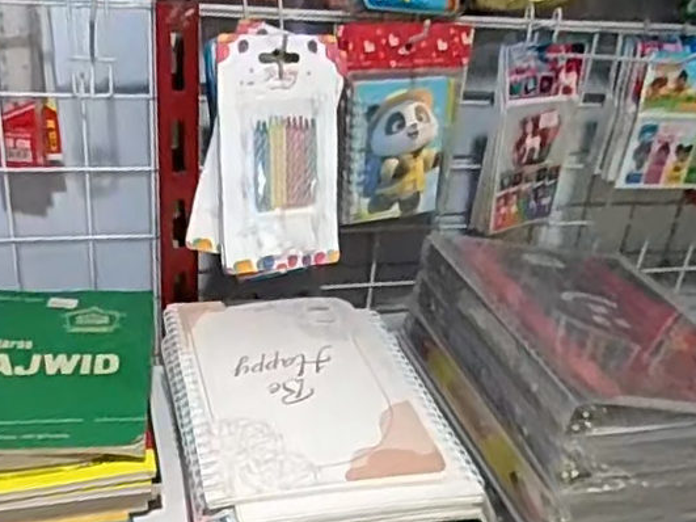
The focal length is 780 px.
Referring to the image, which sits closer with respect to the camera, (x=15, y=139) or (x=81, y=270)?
(x=15, y=139)

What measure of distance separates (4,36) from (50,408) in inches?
10.95

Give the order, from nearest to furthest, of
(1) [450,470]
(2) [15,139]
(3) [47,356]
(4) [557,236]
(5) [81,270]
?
(1) [450,470], (3) [47,356], (2) [15,139], (5) [81,270], (4) [557,236]

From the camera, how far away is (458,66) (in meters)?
0.587

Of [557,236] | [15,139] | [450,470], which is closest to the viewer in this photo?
[450,470]

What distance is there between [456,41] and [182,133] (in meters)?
0.212

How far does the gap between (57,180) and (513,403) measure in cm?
42.2

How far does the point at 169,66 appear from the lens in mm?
539

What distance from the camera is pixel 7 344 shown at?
0.513m

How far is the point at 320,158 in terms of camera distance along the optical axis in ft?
1.778

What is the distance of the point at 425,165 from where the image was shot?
0.605 metres

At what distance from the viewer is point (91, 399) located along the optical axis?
0.474 meters

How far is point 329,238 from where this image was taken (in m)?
0.559

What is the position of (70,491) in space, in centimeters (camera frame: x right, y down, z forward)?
(-15.9, 13.2, 43.8)

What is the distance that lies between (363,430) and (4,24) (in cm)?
38.5

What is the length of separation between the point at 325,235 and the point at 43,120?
23.7 centimetres

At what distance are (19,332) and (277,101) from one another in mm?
238

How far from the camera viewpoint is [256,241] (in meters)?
0.533

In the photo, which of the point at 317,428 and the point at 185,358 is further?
the point at 185,358

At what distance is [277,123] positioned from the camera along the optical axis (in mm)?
522

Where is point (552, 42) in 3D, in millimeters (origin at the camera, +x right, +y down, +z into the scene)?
(163, -174, 636)

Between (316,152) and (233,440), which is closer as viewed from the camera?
(233,440)

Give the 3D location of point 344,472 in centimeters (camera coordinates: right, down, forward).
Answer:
(-0.2, 11.7, 42.9)
